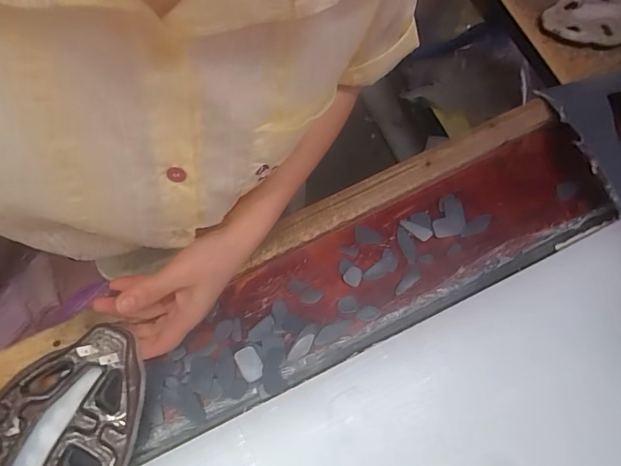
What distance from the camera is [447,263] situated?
17.59 inches

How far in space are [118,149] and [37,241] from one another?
12.8cm

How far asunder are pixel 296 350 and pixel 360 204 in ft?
0.52

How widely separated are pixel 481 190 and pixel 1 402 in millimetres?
486

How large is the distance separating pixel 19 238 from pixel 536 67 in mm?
802

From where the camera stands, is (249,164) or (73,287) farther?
(73,287)

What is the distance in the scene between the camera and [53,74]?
196 millimetres

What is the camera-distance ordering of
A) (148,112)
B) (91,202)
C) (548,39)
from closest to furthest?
(148,112)
(91,202)
(548,39)

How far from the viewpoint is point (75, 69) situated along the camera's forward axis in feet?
0.65

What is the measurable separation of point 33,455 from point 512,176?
0.52 metres

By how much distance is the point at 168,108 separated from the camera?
0.23 metres

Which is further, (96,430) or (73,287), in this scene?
(73,287)

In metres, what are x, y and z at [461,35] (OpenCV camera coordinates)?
(0.426, -0.551, 1.236)

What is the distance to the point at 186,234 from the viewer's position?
1.125ft

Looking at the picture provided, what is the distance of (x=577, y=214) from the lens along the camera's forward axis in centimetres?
46.4

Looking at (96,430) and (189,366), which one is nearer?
(96,430)

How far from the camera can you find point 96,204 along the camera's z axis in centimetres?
25.7

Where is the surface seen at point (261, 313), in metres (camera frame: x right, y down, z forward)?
(-0.047, 0.079, 0.421)

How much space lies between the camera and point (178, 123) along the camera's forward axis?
242mm

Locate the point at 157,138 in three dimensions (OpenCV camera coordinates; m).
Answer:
(-0.085, -0.052, 0.245)

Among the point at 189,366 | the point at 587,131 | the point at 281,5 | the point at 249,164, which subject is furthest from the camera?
the point at 587,131

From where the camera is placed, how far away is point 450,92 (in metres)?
1.25

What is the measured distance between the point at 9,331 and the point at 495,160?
3.683 feet
